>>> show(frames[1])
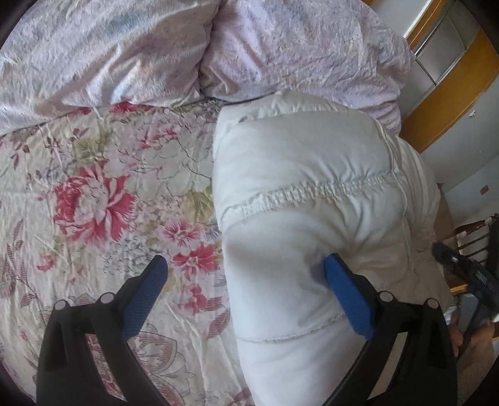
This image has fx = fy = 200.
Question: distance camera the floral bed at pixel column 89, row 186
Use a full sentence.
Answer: The distance from the camera to the floral bed at pixel column 89, row 186 is 17.7 cm.

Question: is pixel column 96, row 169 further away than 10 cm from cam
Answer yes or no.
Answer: Yes.

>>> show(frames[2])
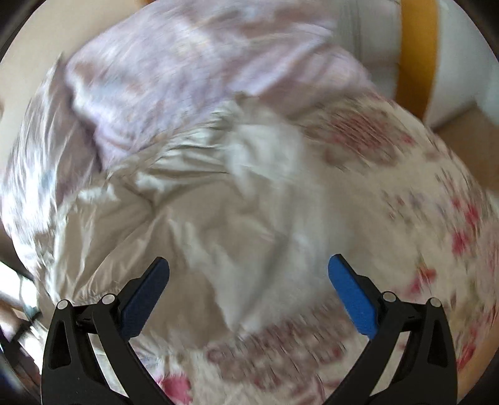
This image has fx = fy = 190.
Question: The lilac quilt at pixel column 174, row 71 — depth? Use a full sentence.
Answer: The distance from the camera to the lilac quilt at pixel column 174, row 71 is 21.1 cm.

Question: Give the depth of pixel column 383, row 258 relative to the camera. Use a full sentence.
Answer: The picture puts pixel column 383, row 258 at a depth of 14.6 cm.

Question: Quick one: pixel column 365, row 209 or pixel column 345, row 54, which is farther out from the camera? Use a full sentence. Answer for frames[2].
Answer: Of pixel column 345, row 54 and pixel column 365, row 209, the one farther from the camera is pixel column 345, row 54.

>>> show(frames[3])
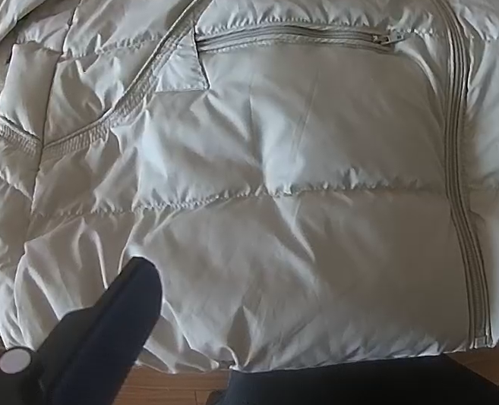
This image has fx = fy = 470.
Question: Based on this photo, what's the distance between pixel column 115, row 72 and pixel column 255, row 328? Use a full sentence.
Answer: The vector from pixel column 115, row 72 to pixel column 255, row 328 has a length of 16.9 cm.

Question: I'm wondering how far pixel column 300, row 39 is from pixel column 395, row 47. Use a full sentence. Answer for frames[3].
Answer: Pixel column 395, row 47 and pixel column 300, row 39 sit about 6.0 cm from each other.

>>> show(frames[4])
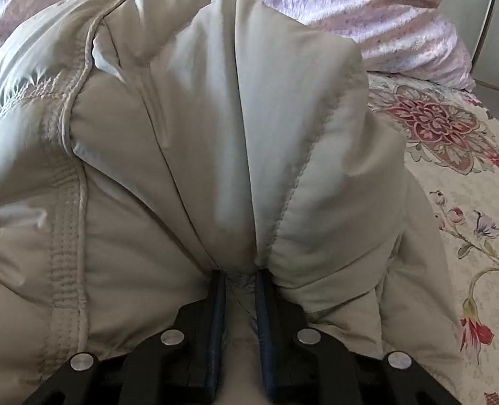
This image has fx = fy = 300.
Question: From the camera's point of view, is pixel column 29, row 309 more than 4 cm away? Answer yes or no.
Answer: Yes.

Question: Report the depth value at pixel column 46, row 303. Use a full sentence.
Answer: Along the camera's viewing axis, pixel column 46, row 303 is 7.6 cm out.

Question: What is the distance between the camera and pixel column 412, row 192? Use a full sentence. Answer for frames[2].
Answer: The picture puts pixel column 412, row 192 at a depth of 16.8 cm.

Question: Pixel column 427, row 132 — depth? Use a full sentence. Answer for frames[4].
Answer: In camera coordinates, pixel column 427, row 132 has a depth of 24.7 cm.

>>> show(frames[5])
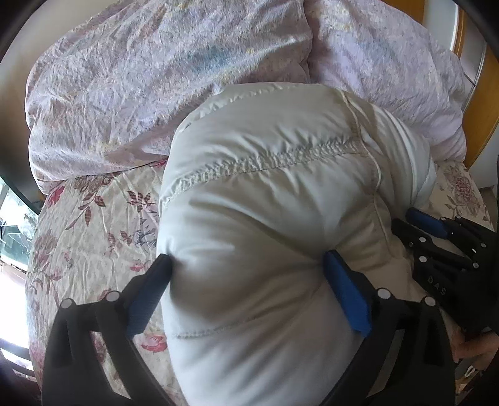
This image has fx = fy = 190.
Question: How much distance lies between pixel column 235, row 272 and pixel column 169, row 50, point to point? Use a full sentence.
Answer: Taking depth into account, pixel column 235, row 272 and pixel column 169, row 50 are 26.6 cm apart.

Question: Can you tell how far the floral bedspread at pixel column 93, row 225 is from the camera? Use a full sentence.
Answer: The floral bedspread at pixel column 93, row 225 is at a depth of 21.5 cm.

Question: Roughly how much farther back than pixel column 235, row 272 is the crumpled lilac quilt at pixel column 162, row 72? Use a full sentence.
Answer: The depth of the crumpled lilac quilt at pixel column 162, row 72 exceeds that of pixel column 235, row 272 by 10.6 cm.

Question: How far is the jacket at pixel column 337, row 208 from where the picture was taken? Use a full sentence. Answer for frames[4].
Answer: From the look of it, the jacket at pixel column 337, row 208 is 8.5 cm from the camera.

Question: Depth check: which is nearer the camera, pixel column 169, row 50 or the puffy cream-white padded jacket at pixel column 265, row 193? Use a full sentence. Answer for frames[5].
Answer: Between pixel column 169, row 50 and the puffy cream-white padded jacket at pixel column 265, row 193, the lens is nearest to the puffy cream-white padded jacket at pixel column 265, row 193.

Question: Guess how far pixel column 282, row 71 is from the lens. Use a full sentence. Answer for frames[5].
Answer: The distance from the camera to pixel column 282, row 71 is 20.4 cm.

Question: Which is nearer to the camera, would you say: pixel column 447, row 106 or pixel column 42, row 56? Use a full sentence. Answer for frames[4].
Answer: Of the two, pixel column 447, row 106 and pixel column 42, row 56, the one nearest the camera is pixel column 42, row 56.

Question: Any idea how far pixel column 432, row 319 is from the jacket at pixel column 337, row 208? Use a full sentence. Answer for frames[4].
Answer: Between pixel column 432, row 319 and the jacket at pixel column 337, row 208, the distance is 6.7 cm.

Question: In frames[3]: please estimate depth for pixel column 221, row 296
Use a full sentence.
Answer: The z-distance from the camera to pixel column 221, row 296 is 21.0 cm.

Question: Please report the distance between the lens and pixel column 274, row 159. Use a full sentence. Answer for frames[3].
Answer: Along the camera's viewing axis, pixel column 274, row 159 is 24.0 cm out.

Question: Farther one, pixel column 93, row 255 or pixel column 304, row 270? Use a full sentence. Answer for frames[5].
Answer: Of pixel column 93, row 255 and pixel column 304, row 270, the more remote from the camera is pixel column 93, row 255.

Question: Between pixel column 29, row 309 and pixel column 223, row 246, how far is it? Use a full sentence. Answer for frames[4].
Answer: Pixel column 223, row 246 and pixel column 29, row 309 are 7.2 cm apart.

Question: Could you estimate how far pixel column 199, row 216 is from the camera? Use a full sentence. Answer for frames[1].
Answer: In camera coordinates, pixel column 199, row 216 has a depth of 20.6 cm.

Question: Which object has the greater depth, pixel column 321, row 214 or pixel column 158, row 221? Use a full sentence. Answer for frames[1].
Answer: Between pixel column 321, row 214 and pixel column 158, row 221, the more distant from the lens is pixel column 158, row 221.

